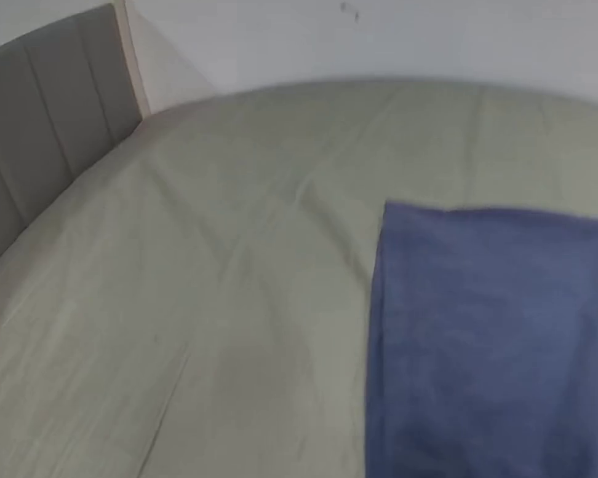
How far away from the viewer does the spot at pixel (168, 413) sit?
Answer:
The spot at pixel (168, 413) sits about 199 mm away.
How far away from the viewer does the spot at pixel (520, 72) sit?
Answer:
The spot at pixel (520, 72) sits about 692 mm away.
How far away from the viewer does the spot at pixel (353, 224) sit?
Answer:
The spot at pixel (353, 224) sits about 305 mm away.
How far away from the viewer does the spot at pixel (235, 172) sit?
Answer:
The spot at pixel (235, 172) sits about 447 mm away.
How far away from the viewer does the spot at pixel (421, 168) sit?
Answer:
The spot at pixel (421, 168) sits about 372 mm away.
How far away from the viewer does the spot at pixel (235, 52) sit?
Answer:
The spot at pixel (235, 52) sits about 856 mm away.
